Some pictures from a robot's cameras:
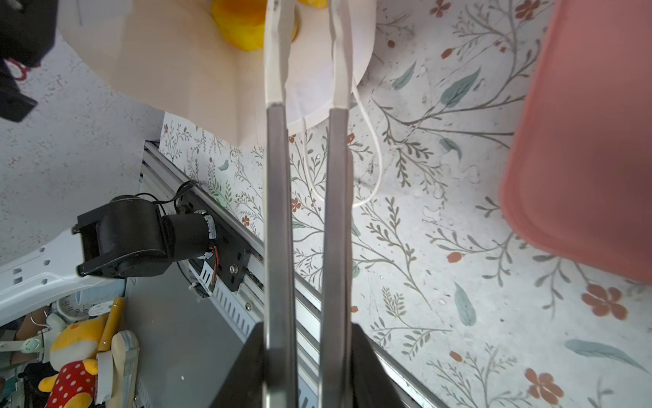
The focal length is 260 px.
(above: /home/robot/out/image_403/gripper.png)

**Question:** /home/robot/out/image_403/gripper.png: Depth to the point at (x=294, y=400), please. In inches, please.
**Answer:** approx. 2.8 inches

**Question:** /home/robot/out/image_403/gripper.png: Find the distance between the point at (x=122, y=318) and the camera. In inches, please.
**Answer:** approx. 24.2 inches

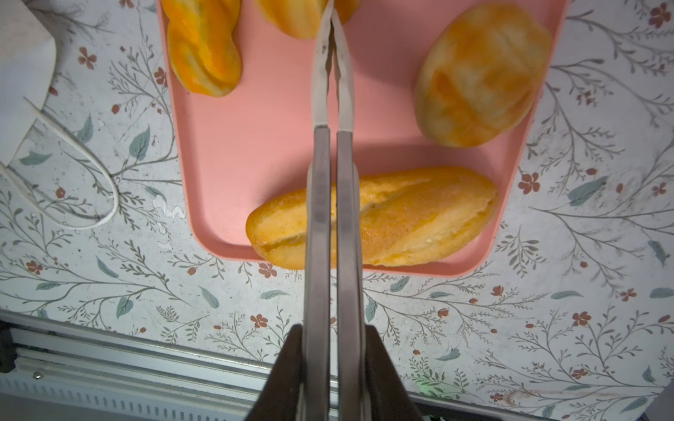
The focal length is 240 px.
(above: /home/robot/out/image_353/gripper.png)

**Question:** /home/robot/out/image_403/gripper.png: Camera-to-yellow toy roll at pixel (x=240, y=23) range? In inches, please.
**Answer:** approx. 10.0 inches

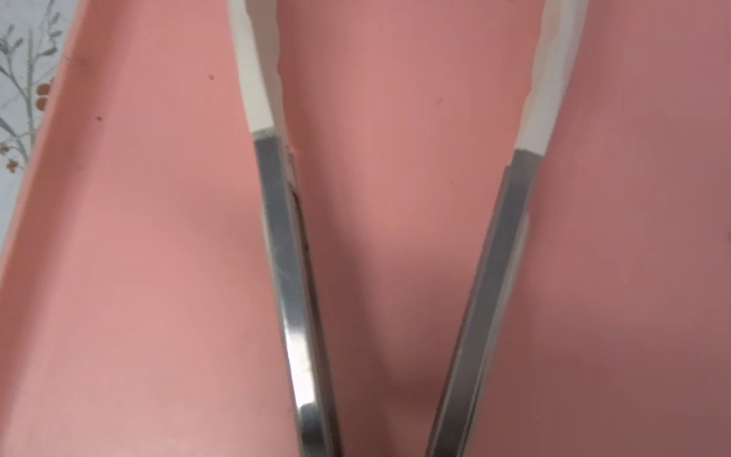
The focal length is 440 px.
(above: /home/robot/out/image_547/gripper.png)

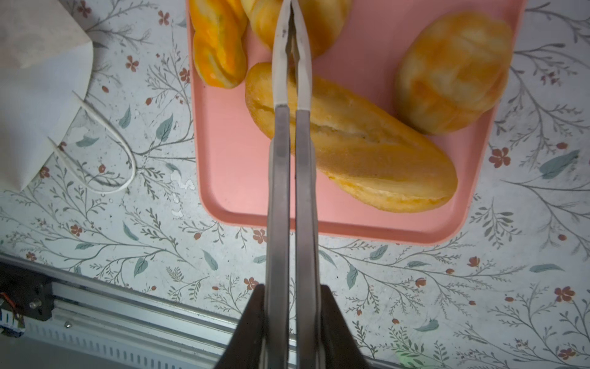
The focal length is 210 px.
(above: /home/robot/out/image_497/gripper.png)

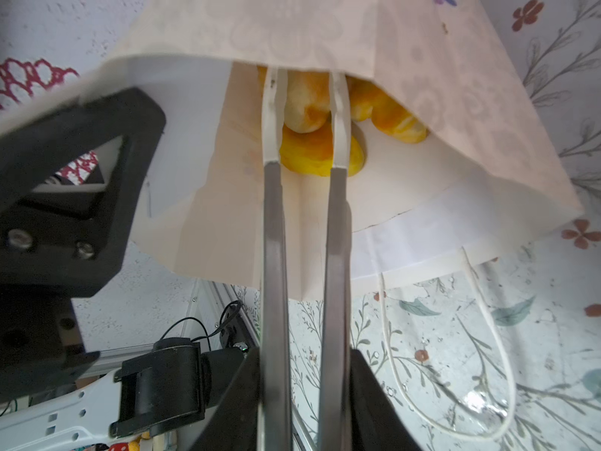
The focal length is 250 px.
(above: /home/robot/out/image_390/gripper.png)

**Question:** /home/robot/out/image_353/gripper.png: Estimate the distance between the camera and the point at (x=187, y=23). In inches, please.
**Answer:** approx. 5.7 inches

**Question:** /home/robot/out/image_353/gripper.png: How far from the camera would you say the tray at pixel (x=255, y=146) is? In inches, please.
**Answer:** approx. 7.7 inches

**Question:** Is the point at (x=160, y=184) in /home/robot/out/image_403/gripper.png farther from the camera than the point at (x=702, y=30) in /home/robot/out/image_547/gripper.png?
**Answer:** yes

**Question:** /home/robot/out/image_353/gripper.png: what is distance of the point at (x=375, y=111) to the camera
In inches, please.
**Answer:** approx. 7.3 inches

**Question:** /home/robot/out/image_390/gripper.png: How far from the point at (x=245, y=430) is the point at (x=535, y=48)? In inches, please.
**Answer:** approx. 9.5 inches

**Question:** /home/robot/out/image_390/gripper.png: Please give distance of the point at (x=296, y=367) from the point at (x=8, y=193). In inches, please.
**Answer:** approx. 11.3 inches

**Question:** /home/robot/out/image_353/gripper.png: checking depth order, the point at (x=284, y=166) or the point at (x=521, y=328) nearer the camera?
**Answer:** the point at (x=284, y=166)

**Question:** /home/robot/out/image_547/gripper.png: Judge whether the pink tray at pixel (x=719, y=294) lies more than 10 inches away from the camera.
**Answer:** no

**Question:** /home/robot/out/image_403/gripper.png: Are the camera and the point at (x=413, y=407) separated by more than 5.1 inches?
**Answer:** yes

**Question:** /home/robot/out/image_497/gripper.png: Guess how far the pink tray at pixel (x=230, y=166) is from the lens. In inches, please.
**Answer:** approx. 8.7 inches

